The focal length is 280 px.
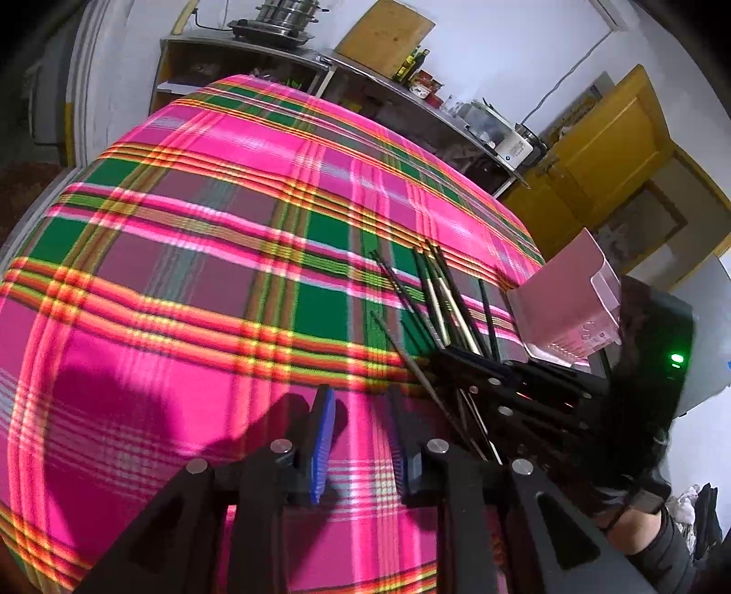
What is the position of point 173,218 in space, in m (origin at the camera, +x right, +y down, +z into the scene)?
(-0.124, -0.067, 0.146)

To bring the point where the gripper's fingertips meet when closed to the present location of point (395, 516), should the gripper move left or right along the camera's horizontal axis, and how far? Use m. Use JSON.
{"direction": "right", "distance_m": 0.019}

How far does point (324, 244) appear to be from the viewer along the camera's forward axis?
20.3 cm

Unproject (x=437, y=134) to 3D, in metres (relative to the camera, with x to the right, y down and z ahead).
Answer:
(0.416, -1.027, 1.272)

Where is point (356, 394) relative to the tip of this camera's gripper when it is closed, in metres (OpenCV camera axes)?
(-0.003, 0.008, 0.027)

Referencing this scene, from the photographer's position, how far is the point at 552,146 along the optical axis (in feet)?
3.42

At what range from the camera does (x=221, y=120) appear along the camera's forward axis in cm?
22.1

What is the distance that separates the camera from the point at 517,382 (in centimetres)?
15.7

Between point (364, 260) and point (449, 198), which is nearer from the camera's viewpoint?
point (364, 260)

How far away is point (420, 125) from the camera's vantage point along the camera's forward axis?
4.041ft

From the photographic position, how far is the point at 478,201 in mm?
491

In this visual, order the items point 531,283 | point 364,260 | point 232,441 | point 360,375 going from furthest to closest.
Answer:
point 531,283
point 364,260
point 360,375
point 232,441

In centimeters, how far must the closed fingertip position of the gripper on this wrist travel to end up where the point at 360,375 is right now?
3.5

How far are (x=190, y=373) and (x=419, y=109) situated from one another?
1.59 metres

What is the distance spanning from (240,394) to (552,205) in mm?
1910

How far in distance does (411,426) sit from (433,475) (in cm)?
2.1

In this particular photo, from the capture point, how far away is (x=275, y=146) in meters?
0.24

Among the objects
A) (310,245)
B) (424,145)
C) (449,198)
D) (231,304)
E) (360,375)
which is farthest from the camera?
(424,145)

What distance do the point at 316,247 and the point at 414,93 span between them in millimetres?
1387

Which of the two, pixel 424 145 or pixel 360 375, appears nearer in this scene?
pixel 360 375

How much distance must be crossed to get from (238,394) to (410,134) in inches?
62.42

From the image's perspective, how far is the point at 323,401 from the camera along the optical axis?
0.342ft

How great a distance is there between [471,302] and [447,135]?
4.816 feet

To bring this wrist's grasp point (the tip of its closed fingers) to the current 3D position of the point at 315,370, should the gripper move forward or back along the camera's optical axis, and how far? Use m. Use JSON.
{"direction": "forward", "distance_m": 0.022}

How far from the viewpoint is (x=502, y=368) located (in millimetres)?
164

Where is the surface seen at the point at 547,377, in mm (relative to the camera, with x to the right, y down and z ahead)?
(128, 40, 161)

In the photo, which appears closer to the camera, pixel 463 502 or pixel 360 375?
pixel 463 502
